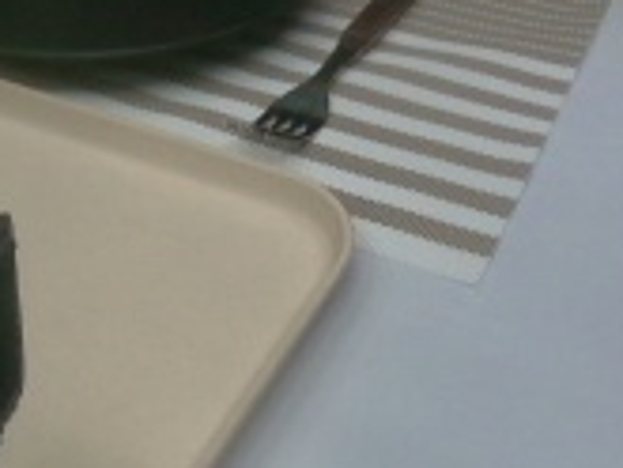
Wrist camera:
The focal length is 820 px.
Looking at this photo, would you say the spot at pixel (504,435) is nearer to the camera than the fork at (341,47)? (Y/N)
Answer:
Y
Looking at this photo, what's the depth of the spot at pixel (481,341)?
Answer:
237 mm
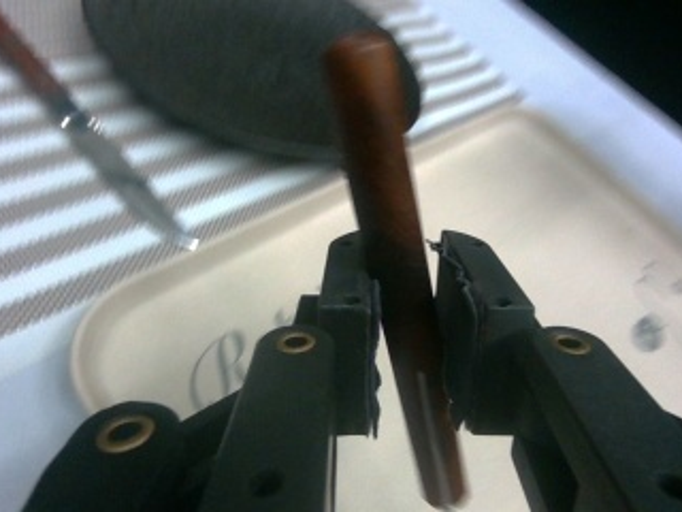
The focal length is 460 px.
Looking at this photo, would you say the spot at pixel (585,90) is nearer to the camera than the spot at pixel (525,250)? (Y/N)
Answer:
N
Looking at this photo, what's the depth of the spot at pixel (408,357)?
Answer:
93 mm
